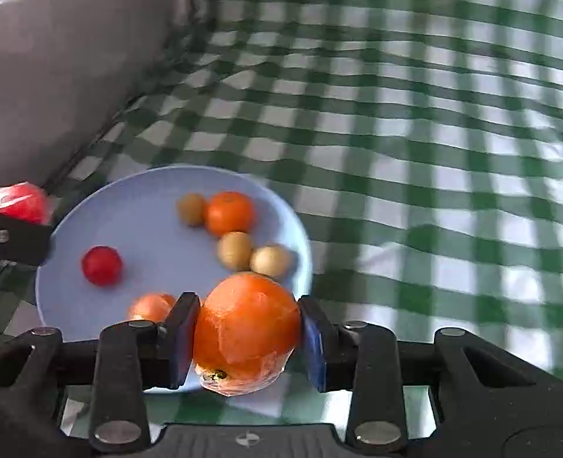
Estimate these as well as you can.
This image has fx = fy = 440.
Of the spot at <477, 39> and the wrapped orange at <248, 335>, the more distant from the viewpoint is the spot at <477, 39>.
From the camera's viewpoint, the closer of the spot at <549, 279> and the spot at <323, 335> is the spot at <323, 335>.
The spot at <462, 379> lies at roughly 7 cm from the camera.
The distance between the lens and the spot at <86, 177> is 39 cm.
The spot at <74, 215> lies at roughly 32 cm from the camera.
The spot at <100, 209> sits 34 cm from the camera.
